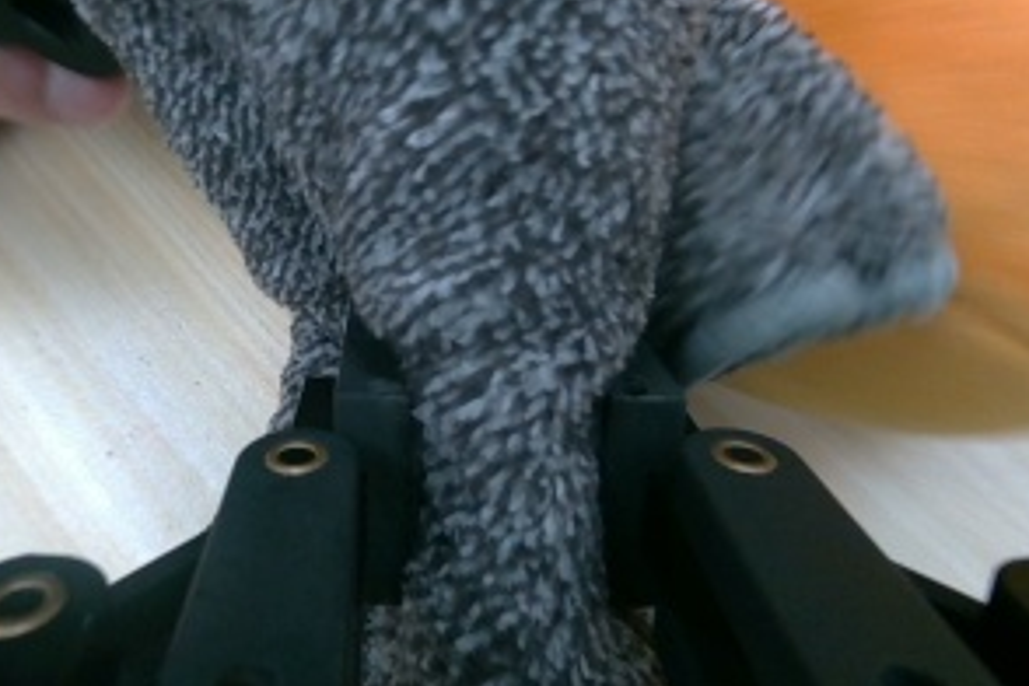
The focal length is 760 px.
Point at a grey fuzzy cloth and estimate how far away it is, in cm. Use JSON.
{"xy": [526, 141], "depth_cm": 7.0}
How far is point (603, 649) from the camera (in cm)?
7.4
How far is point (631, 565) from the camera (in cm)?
7.8
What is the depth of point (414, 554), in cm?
7.9
